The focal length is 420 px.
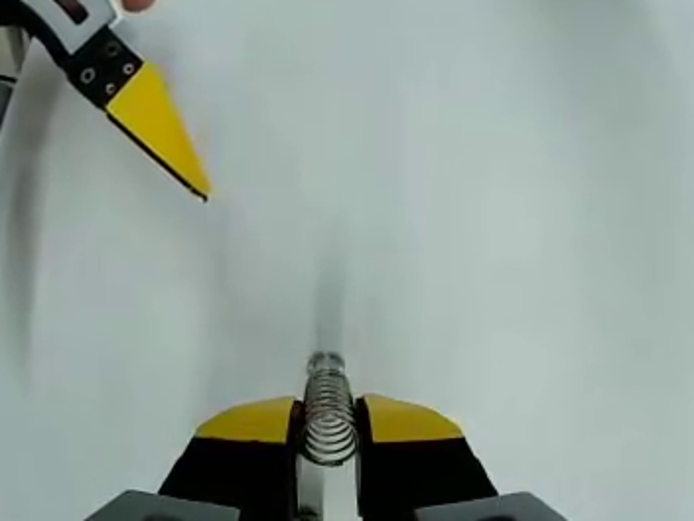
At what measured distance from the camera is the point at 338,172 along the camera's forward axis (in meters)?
0.201

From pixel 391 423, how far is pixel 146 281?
0.468 feet

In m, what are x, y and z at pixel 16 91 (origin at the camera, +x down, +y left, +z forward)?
(-0.104, 0.212, 0.191)

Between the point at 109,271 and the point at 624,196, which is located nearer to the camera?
the point at 109,271

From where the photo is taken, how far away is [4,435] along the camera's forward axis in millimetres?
165

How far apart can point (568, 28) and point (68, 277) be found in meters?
0.351

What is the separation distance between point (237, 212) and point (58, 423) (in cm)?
15.2

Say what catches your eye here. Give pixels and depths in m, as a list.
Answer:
- spring [332, 421]: 0.111 m

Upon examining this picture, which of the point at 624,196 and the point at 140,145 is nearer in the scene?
the point at 140,145

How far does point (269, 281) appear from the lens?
7.55 inches

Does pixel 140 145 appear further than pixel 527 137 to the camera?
No

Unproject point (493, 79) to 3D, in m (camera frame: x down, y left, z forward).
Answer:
(-0.103, -0.088, 0.218)

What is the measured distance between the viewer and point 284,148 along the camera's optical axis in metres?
0.201

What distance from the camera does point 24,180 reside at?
0.607 ft

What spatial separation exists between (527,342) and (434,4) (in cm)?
20.5

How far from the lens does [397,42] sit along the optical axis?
215 millimetres

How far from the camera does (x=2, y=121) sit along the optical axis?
18.9cm

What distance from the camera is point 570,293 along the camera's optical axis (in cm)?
20.4
